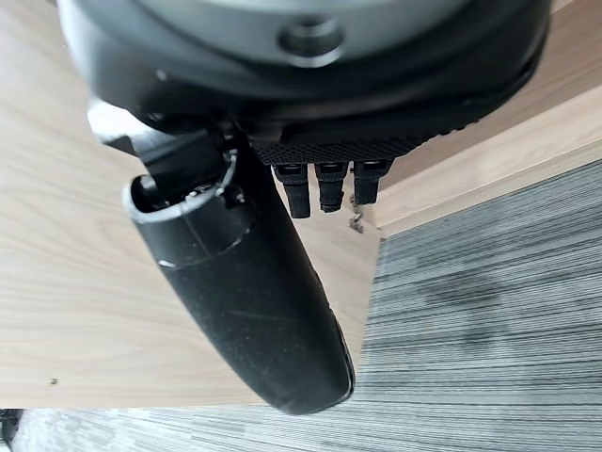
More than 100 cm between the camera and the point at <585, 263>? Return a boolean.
false

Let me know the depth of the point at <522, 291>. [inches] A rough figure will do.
around 21 in

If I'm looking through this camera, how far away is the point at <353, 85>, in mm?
around 47 mm

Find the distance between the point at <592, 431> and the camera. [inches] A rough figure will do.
around 16 in

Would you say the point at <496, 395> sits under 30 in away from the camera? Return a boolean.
true

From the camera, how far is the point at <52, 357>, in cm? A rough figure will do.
around 32 cm

